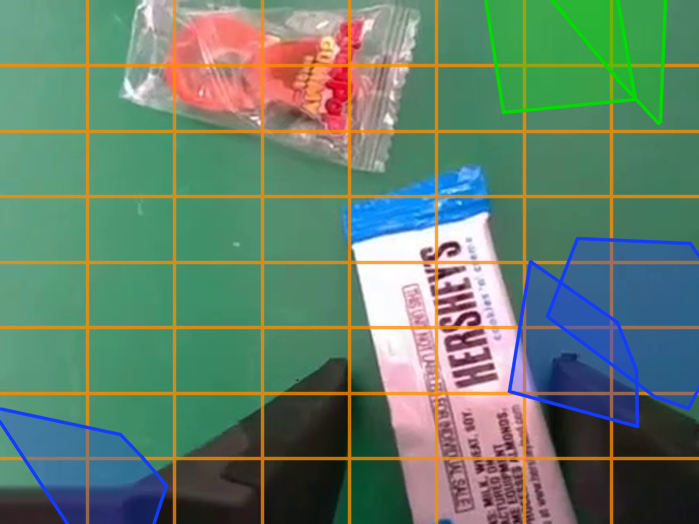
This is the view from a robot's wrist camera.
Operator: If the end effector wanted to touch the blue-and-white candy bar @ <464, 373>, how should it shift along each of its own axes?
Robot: right 0.1 cm / up 0.7 cm / back 1.0 cm
